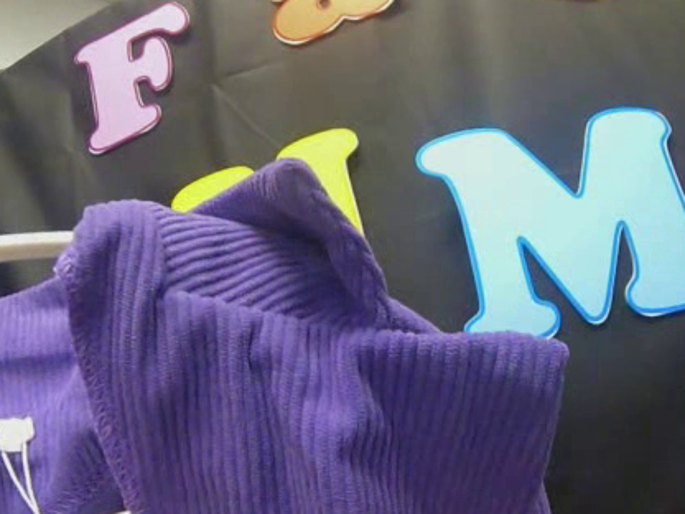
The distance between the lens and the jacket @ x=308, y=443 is 5 in.
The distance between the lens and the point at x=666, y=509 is 21 in.
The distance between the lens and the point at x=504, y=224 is 26 in.
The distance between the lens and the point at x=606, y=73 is 26 in.
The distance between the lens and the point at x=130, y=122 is 37 in.
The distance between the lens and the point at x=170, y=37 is 37 in.
